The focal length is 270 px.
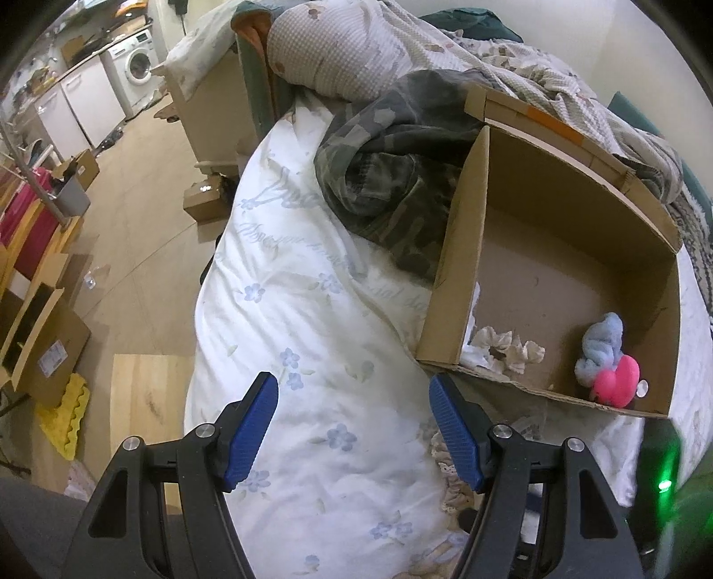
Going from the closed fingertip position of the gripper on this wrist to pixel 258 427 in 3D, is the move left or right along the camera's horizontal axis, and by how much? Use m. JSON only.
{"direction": "left", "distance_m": 0.035}

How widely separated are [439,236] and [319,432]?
0.204 m

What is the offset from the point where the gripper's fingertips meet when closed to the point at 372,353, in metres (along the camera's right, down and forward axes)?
(0.015, 0.006, 0.088)

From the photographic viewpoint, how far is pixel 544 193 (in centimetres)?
19.8

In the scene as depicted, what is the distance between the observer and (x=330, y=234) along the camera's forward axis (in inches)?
10.20

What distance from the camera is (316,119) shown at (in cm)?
36.2

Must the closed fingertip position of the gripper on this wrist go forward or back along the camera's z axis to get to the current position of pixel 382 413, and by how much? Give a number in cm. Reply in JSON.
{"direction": "forward", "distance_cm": 7.2}

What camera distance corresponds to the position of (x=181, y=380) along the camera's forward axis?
49.1 cm

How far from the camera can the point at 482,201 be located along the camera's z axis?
14.6cm

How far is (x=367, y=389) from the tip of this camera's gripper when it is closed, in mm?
86

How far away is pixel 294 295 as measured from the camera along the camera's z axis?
238mm

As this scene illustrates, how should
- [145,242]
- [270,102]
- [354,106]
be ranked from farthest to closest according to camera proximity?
[145,242]
[270,102]
[354,106]

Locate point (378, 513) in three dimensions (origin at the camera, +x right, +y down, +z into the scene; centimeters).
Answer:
(1.9, 16.4, 16.7)

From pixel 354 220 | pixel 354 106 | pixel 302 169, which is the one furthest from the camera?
pixel 354 106

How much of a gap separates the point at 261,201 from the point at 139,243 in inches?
37.88

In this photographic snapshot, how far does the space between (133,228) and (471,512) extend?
1.384 meters

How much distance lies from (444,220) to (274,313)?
0.181 m

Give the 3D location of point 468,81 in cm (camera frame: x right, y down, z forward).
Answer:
(16.5, -31.9, 27.2)

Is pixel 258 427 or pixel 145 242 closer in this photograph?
pixel 258 427

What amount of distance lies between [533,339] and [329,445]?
0.213 meters

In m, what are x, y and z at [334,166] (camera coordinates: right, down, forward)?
(-0.017, -0.128, 0.235)

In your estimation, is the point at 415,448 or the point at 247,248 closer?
the point at 415,448

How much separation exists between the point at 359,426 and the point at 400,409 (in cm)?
3.5

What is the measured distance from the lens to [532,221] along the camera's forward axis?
24.7 cm

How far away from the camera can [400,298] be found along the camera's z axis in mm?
246

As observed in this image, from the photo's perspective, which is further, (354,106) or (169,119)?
(169,119)

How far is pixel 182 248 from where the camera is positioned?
838 millimetres
